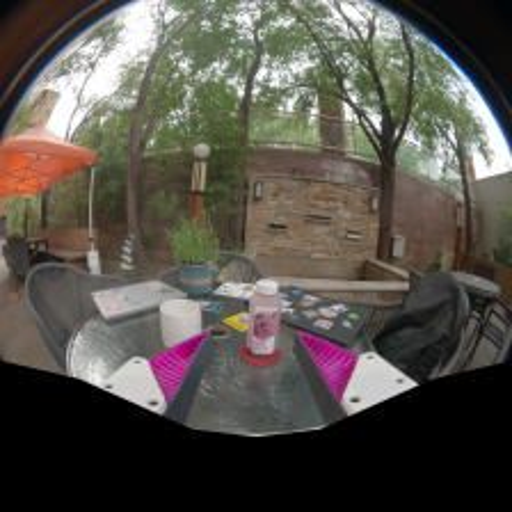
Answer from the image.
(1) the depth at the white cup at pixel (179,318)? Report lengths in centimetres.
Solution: around 36.4 cm
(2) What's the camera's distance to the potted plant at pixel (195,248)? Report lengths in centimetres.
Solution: around 71.3 cm
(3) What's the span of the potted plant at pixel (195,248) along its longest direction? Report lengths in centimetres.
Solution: around 27.1 cm
